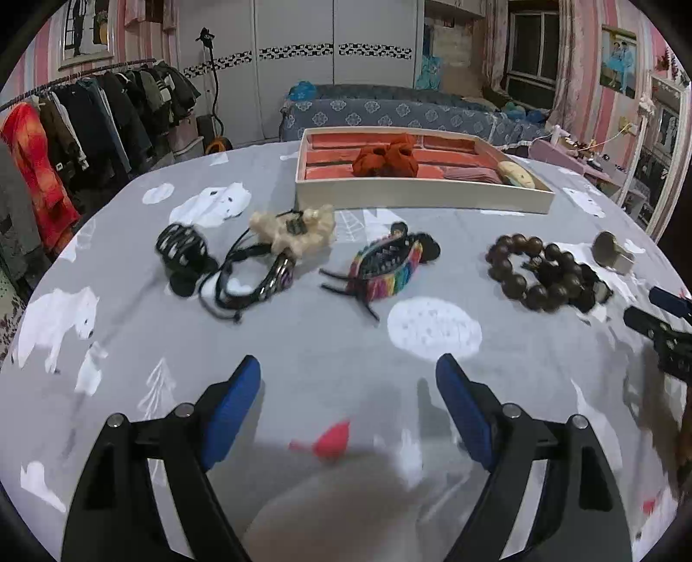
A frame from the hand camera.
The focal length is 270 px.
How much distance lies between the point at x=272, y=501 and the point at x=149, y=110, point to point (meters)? 2.190 m
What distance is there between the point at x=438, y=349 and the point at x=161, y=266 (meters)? 0.241 m
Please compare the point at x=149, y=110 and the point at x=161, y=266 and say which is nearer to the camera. the point at x=161, y=266
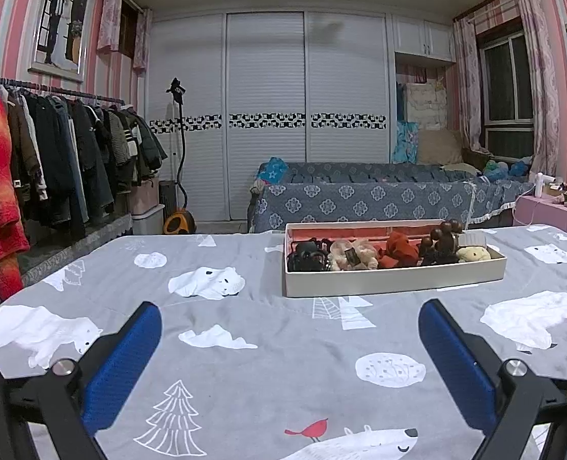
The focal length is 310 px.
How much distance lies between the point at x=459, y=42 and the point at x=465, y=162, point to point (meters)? 1.506 m
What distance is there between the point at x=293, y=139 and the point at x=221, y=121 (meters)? 0.868 m
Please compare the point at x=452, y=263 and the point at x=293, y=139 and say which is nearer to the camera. the point at x=452, y=263
